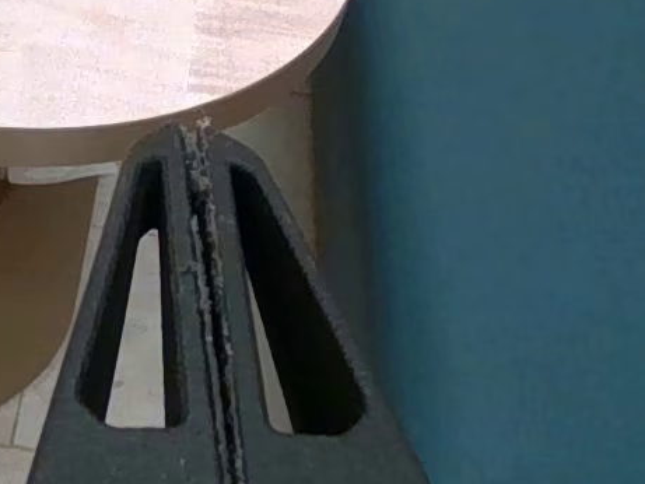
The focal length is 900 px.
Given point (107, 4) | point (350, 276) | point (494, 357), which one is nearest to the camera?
point (107, 4)

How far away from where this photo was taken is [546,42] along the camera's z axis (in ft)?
3.018

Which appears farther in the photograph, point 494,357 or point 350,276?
point 350,276

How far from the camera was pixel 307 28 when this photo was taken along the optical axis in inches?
14.47

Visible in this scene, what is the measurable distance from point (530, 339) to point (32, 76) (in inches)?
18.66

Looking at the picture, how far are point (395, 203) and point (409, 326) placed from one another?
0.113m

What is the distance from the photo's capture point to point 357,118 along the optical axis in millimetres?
855

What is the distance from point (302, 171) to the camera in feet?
3.999

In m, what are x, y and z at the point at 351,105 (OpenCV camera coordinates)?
(0.024, -0.128, 0.870)

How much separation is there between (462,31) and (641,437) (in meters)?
0.407

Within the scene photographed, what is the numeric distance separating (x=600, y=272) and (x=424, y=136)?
171 millimetres

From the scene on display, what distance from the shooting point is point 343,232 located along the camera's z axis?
841 mm

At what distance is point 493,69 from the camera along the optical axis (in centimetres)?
87.6

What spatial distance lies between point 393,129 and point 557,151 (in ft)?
0.445

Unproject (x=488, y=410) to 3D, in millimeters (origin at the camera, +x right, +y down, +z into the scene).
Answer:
(106, 112, 654)

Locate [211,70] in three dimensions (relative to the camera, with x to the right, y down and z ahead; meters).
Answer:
(-0.042, -0.064, 0.338)

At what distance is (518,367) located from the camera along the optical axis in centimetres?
67.9

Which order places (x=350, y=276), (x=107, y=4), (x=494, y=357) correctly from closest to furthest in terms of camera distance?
(x=107, y=4) < (x=494, y=357) < (x=350, y=276)

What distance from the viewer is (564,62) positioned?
0.907 meters

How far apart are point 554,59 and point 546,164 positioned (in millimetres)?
145

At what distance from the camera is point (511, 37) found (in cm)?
91.4
